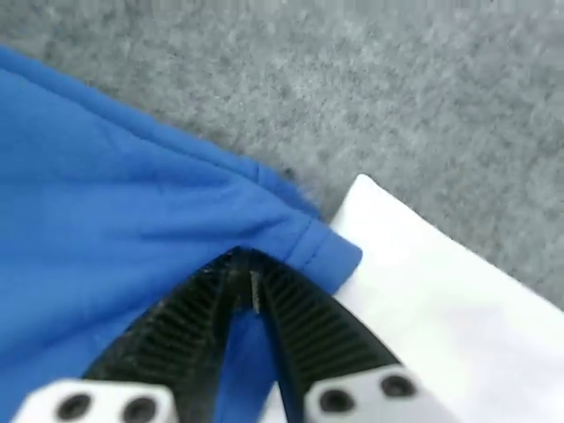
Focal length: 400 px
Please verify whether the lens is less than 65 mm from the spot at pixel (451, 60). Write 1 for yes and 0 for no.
0
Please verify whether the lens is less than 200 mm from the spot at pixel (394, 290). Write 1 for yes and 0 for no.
1
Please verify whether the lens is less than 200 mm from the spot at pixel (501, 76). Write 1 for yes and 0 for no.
1
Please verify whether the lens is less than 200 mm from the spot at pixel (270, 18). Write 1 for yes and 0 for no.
1
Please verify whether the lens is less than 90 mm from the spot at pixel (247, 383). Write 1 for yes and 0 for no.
0
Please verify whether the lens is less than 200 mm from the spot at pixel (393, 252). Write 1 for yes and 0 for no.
1
